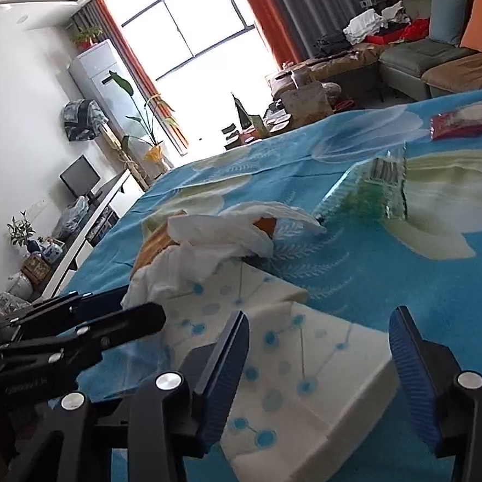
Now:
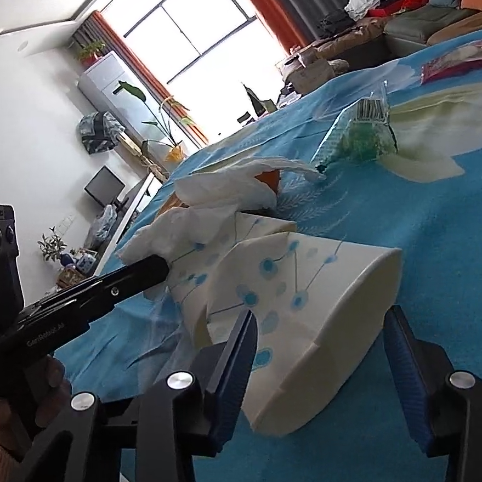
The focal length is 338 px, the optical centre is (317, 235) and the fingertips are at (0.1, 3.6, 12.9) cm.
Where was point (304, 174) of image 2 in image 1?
[304, 224]
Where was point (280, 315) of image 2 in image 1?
[284, 396]
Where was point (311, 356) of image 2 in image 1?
[322, 450]
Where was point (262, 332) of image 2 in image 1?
[264, 408]
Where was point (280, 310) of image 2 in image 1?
[285, 391]
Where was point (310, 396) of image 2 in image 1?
[314, 480]
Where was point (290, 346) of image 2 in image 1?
[298, 434]
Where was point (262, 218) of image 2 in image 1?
[268, 277]
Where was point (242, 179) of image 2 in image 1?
[242, 226]
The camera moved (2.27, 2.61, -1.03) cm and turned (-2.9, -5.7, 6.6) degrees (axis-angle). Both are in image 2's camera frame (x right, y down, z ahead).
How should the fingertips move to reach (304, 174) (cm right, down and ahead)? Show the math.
In image 1: (304, 224)
Lens distortion: small
Without the rotation = (304, 224) rotated by (2.9, 5.7, -6.6) degrees = (335, 206)
Parallax in y = 206 - 174 = 32 px
Pixels from centre = 206 - 235 = -29 px
Depth = (focal length · move down - pixels from centre · move ahead) / parallax = (338 · 2.61 - (-29) · (-1.03)) / 32 = (882.18 - 29.87) / 32 = 852.31 / 32 = 26.6 cm
Right of the camera = (x - centre x) · depth / focal length = (304 - 317) · 26.6 / 338 = -1.0 cm
Down from the camera = (y - centre y) · depth / focal length = (174 - 235) · 26.6 / 338 = -4.8 cm
Offset = (right, down, depth) - fingertips = (-1.0, -4.8, 26.6) - (0.1, 3.6, 12.9) = (-1.1, -8.4, 13.7) cm
Would closing now pinch that exact spot? no
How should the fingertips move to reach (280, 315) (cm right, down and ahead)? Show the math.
In image 1: (284, 396)
Lens distortion: too large to triangulate
Depth by eye ≈ 14.1 cm
Right of the camera = (x - centre x) · depth / focal length = (280 - 317) · 14.1 / 338 = -1.5 cm
Down from the camera = (y - centre y) · depth / focal length = (315 - 235) · 14.1 / 338 = 3.3 cm
Offset = (right, down, depth) - fingertips = (-1.5, 3.3, 14.1) - (0.1, 3.6, 12.9) = (-1.6, -0.3, 1.2) cm
Would closing now pinch that exact spot? maybe
